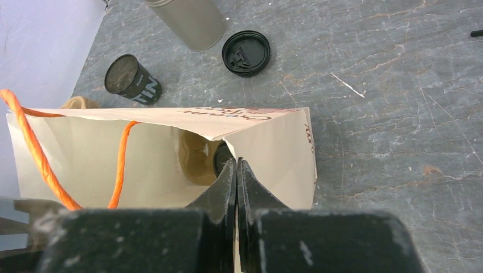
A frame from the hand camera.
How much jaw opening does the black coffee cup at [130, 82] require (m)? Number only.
0.073
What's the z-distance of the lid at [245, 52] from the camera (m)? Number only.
0.479
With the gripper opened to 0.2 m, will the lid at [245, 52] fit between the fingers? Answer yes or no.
Yes
